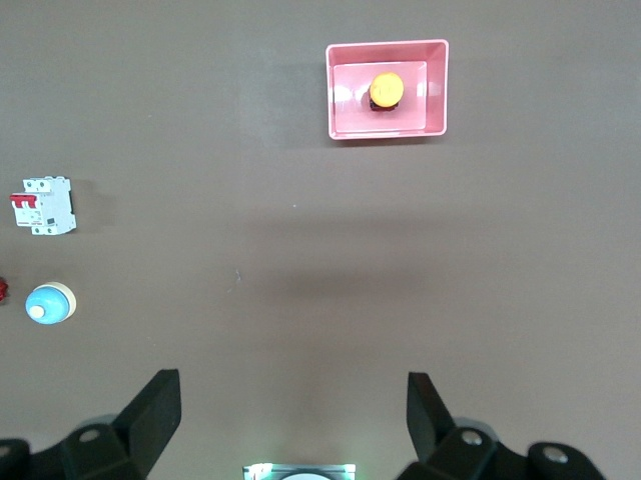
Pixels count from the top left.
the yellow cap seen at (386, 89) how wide Best guess: 38 millimeters.
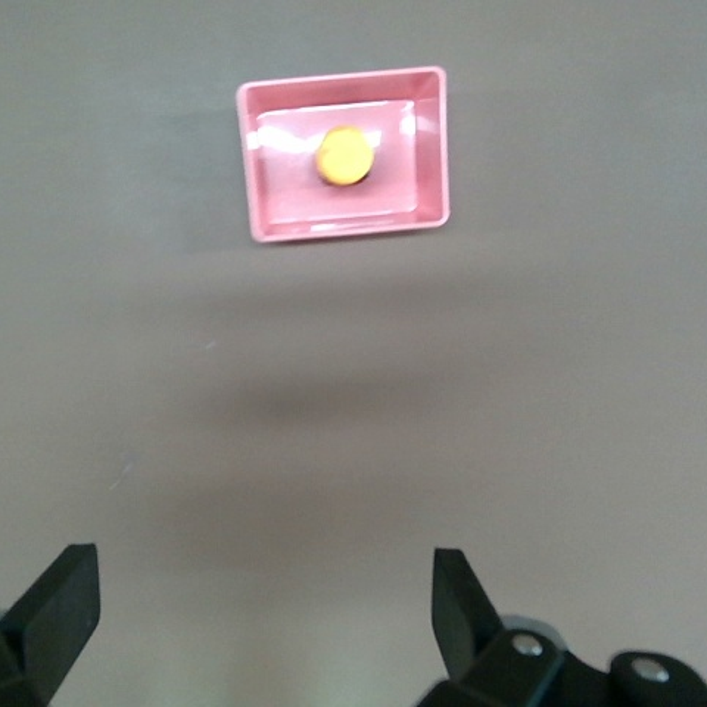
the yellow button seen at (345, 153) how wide Best guess: 39 millimeters.
